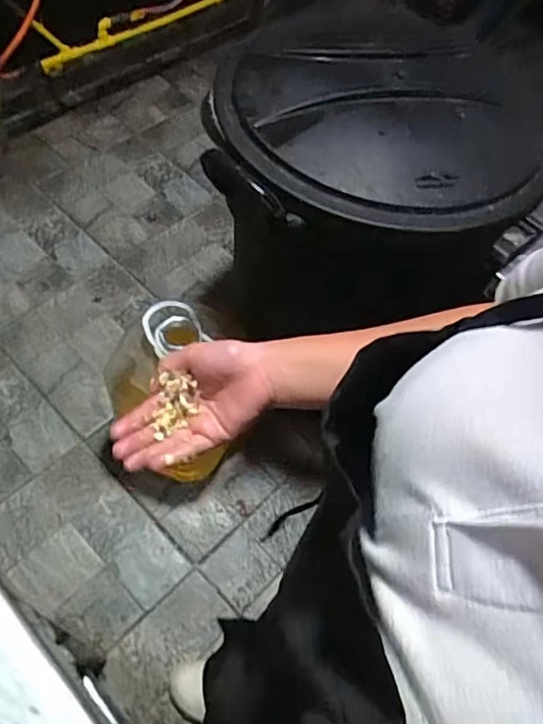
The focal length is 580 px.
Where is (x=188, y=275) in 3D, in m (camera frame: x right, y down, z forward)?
(-0.257, -0.268, 1.786)

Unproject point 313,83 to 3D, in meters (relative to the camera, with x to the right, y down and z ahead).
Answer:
(0.066, -0.441, 0.911)

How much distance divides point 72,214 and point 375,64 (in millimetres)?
1249

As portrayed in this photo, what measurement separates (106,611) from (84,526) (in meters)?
0.20

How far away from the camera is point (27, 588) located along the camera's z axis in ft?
4.08

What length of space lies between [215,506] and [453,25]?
2.18 metres

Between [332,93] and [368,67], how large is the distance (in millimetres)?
95

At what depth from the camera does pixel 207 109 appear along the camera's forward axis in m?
0.95

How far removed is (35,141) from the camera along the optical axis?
2.02 m

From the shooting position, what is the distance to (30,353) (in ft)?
5.12

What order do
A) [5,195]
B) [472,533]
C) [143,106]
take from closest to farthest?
[472,533] < [5,195] < [143,106]

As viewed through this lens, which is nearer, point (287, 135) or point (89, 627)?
point (287, 135)

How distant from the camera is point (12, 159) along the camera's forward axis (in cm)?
193.0

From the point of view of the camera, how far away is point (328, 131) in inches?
33.67

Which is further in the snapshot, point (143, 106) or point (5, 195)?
point (143, 106)

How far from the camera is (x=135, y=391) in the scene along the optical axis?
43.40 inches

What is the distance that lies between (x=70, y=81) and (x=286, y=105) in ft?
5.62

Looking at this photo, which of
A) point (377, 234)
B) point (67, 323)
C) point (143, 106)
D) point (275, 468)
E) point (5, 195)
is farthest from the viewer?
point (143, 106)

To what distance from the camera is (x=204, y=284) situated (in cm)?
179.5

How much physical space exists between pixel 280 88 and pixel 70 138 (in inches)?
55.26

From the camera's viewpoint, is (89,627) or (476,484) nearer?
(476,484)

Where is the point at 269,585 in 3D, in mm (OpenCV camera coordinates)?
(-7, 501, 1312)

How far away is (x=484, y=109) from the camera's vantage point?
3.106 ft
